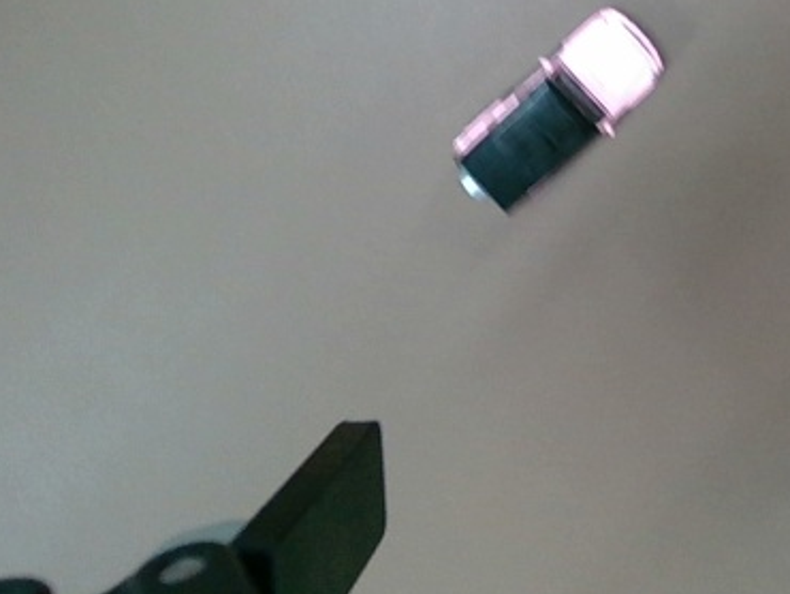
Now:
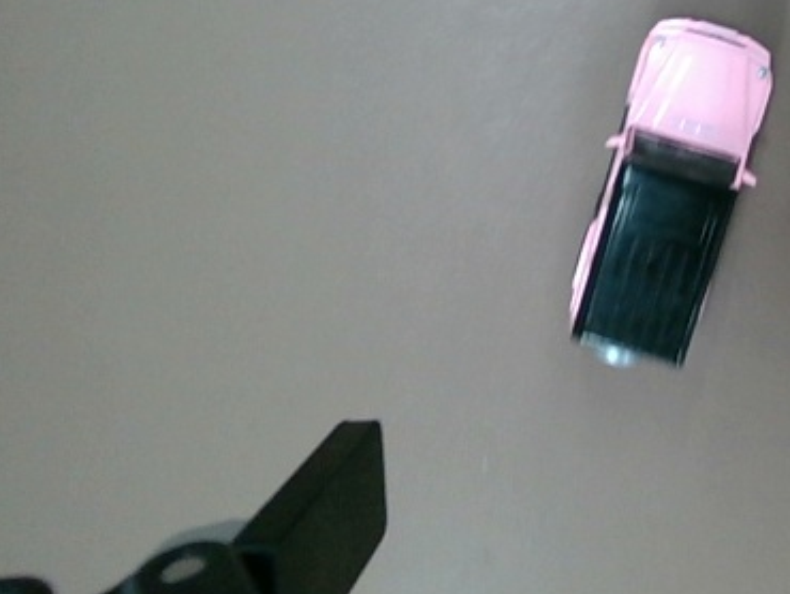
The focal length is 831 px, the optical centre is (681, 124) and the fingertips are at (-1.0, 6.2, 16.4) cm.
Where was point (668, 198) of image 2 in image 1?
[559, 112]
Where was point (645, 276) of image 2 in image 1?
[516, 148]
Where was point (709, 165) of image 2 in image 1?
[591, 108]
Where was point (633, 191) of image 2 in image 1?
[538, 97]
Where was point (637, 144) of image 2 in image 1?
[557, 70]
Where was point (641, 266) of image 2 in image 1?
[518, 141]
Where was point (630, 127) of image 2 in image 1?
[557, 58]
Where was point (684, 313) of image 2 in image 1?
[526, 184]
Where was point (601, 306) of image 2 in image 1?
[480, 152]
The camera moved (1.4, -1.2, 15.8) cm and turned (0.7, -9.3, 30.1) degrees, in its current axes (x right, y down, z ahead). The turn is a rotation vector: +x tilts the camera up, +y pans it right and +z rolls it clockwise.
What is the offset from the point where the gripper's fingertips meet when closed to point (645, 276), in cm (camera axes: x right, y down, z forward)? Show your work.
Match in image 1: (516, 148)
Lens distortion: small
Corrected for the turn = (516, 148) rotated by (-0.7, 9.3, -30.1) degrees = (683, 201)
Parallax in y = 201 - 276 = -75 px
Pixels from centre = 201 - 124 = 77 px
Depth = (focal length * move down - pixels from centre * move ahead) / parallax = (831 * (-1.2) - 77 * 15.8) / (-75) = (-997.2 - 1216.6) / (-75) = -2213.8 / (-75) = 29.5 cm
Right of the camera = (x - centre x) * depth / focal length = (645 - 681) * 29.5 / 831 = -1.3 cm
Down from the camera = (y - centre y) * depth / focal length = (276 - 124) * 29.5 / 831 = 5.4 cm
Offset = (right, down, depth) - fingertips = (-1.3, 5.4, 29.5) - (-1.0, 6.2, 16.4) = (-0.3, -0.8, 13.1) cm
Between the fingers? no
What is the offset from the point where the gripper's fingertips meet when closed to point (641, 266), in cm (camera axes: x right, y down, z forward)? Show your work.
Match in image 1: (518, 141)
Lens distortion: small
Corrected for the turn = (518, 141) rotated by (-0.7, 9.3, -30.1) degrees = (681, 194)
Parallax in y = 194 - 266 = -72 px
Pixels from centre = 194 - 124 = 70 px
Depth = (focal length * move down - pixels from centre * move ahead) / parallax = (831 * (-1.2) - 70 * 15.8) / (-72) = (-997.2 - 1106) / (-72) = -2103.2 / (-72) = 29.2 cm
Right of the camera = (x - centre x) * depth / focal length = (641 - 681) * 29.2 / 831 = -1.4 cm
Down from the camera = (y - centre y) * depth / focal length = (266 - 124) * 29.2 / 831 = 5.0 cm
Offset = (right, down, depth) - fingertips = (-1.4, 5.0, 29.2) - (-1.0, 6.2, 16.4) = (-0.4, -1.2, 12.8) cm
Between the fingers? no
